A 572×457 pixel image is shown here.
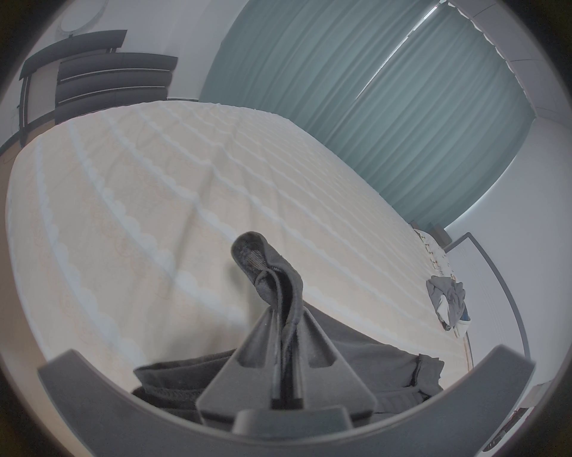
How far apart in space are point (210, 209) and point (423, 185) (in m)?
1.836

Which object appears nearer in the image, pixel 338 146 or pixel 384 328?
pixel 384 328

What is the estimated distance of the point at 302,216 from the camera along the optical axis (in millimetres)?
283

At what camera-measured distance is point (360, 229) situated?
1.314 ft

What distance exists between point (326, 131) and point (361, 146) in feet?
1.205

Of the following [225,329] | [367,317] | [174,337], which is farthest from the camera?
[367,317]

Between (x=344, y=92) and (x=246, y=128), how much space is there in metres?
1.255

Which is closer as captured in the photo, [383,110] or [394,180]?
[383,110]

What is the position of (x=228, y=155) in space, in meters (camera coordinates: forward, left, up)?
(0.277, 0.113, 0.145)

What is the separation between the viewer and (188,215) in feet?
0.518

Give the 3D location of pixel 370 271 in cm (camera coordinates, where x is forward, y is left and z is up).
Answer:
(29.7, -18.0, -9.0)

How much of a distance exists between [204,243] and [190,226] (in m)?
0.026

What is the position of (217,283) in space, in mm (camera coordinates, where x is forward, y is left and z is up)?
(136, 65, -53)

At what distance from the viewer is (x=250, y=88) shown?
1.245 meters

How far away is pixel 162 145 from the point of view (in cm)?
19.8

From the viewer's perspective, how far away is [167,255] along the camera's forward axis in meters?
0.123

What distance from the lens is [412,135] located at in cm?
100.6

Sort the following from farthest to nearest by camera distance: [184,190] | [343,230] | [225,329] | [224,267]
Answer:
[343,230] > [184,190] > [224,267] > [225,329]

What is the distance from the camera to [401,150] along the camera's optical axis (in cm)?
112.6

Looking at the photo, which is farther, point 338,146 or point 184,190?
point 338,146

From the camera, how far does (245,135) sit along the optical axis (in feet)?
1.267

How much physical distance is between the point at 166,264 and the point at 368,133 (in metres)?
1.626

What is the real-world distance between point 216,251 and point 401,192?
175.7cm
